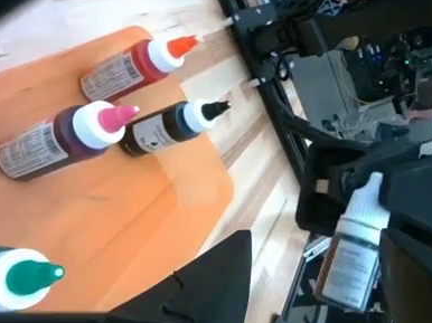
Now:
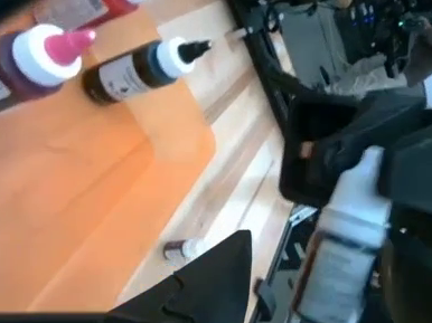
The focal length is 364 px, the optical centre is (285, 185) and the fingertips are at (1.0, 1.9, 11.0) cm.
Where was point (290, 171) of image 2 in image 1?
[306, 205]
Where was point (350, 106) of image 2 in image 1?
[359, 150]
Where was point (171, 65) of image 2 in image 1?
[196, 122]
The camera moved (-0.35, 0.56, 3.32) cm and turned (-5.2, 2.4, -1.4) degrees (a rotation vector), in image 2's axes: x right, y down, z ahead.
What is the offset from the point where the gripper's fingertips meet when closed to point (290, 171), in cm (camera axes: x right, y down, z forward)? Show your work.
In image 1: (306, 205)
Lens distortion: small
Without the rotation = (306, 205) rotated by (5.2, -2.4, 1.4) degrees = (291, 172)
Parallax in x = 291 - 290 = 1 px, too small to triangulate
Estimated depth ~ 21.2 cm
Right of the camera = (x - centre x) * depth / focal length = (290 - 285) * 21.2 / 364 = 0.3 cm
Down from the camera = (y - centre y) * depth / focal length = (171 - 185) * 21.2 / 364 = -0.8 cm
From the fingertips = (right, down, depth) - fingertips = (0.3, -0.8, 21.2) - (1.0, 1.9, 11.0) = (-0.7, -2.7, 10.2) cm
Between the fingers? no
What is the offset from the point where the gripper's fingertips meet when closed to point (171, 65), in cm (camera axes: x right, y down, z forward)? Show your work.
In image 1: (196, 122)
Lens distortion: small
Without the rotation = (196, 122) rotated by (5.2, -2.4, 1.4) degrees = (180, 84)
Parallax in y = 84 - 65 = 19 px
Pixels from centre = 84 - 185 = -101 px
Depth = (focal length * move down - pixels from centre * move ahead) / parallax = (364 * 0.56 - (-101) * 3.32) / 19 = (203.84 - (-335.32)) / 19 = 539.16 / 19 = 28.4 cm
Right of the camera = (x - centre x) * depth / focal length = (171 - 285) * 28.4 / 364 = -8.9 cm
Down from the camera = (y - centre y) * depth / focal length = (65 - 185) * 28.4 / 364 = -9.4 cm
From the fingertips = (right, down, depth) - fingertips = (-8.9, -9.4, 28.4) - (1.0, 1.9, 11.0) = (-9.9, -11.3, 17.4) cm
Between the fingers? no
